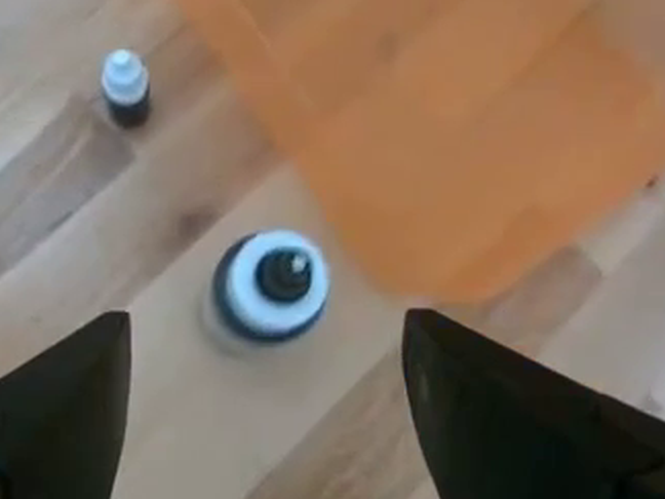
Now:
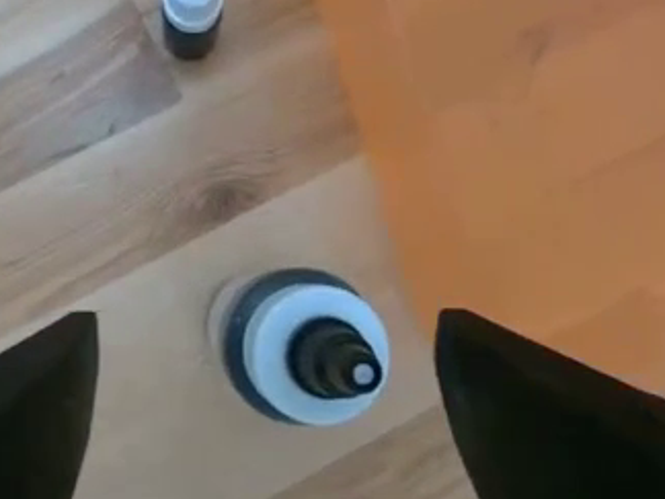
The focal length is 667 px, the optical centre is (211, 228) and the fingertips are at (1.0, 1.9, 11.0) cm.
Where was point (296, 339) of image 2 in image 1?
[258, 267]
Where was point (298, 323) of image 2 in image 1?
[258, 259]
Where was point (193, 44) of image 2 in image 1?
[135, 112]
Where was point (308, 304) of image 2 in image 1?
[264, 245]
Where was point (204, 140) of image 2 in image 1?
[162, 184]
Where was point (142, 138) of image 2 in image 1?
[115, 195]
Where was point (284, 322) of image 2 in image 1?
[250, 263]
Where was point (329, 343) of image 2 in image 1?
[278, 258]
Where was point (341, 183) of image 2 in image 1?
[276, 187]
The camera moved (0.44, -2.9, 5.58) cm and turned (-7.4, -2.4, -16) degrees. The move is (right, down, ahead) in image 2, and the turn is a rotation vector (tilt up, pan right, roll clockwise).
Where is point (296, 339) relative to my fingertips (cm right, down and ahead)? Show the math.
In image 1: (258, 267)
Lens distortion: small
Corrected for the turn = (258, 267) rotated by (7.4, 2.4, 16) degrees = (285, 197)
Disparity in y = 197 − 339 = -142 px
Pixels from centre = 197 − 228 = -31 px
Depth = (focal length × move down − pixels from centre × move ahead) ÷ disparity = (667 × (-2.9) − (-31) × 5.58) ÷ (-142) = (-1934.3 − (-172.98)) ÷ (-142) = -1761.32 ÷ (-142) = 12.4 cm
Right of the camera = (x − centre x) × depth ÷ focal length = (296 − 211) × 12.4 ÷ 667 = 1.6 cm
Down from the camera = (y − centre y) × depth ÷ focal length = (339 − 228) × 12.4 ÷ 667 = 2.1 cm
Offset = (right, down, depth) − fingertips = (1.6, 2.1, 12.4) − (1.0, 1.9, 11.0) = (0.6, 0.2, 1.4) cm
Between the fingers? maybe
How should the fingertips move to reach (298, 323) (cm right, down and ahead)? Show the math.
In image 1: (258, 259)
Lens distortion: small
Corrected for the turn = (258, 259) rotated by (7.4, 2.4, 16) degrees = (287, 190)
Disparity in y = 190 − 323 = -133 px
Pixels from centre = 190 − 228 = -38 px
Depth = (focal length × move down − pixels from centre × move ahead) ÷ disparity = (667 × (-2.9) − (-38) × 5.58) ÷ (-133) = (-1934.3 − (-212.04)) ÷ (-133) = -1722.26 ÷ (-133) = 12.9 cm
Right of the camera = (x − centre x) × depth ÷ focal length = (298 − 211) × 12.9 ÷ 667 = 1.7 cm
Down from the camera = (y − centre y) × depth ÷ focal length = (323 − 228) × 12.9 ÷ 667 = 1.8 cm
Offset = (right, down, depth) − fingertips = (1.7, 1.8, 12.9) − (1.0, 1.9, 11.0) = (0.7, -0.1, 1.9) cm
Between the fingers? no
